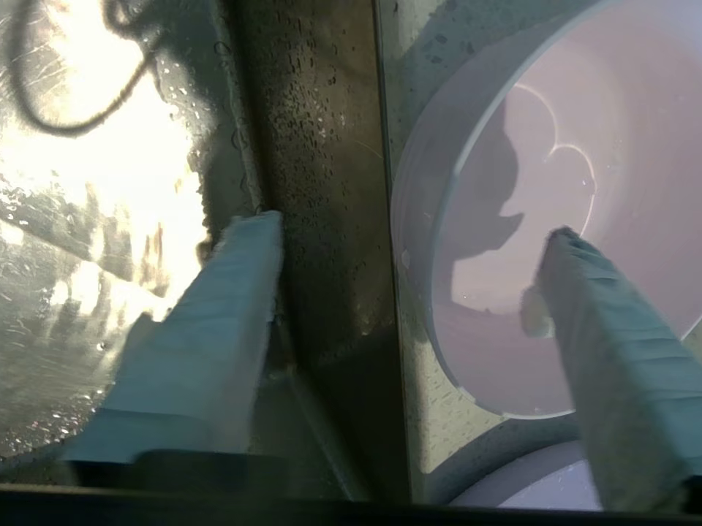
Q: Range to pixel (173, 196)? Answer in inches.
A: 12.9 inches
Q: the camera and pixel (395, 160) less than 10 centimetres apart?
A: no
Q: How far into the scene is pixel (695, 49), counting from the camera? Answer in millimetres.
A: 127 millimetres
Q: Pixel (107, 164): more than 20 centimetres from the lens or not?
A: yes
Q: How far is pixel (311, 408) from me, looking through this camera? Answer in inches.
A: 14.8 inches
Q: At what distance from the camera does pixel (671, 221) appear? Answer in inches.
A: 6.6 inches
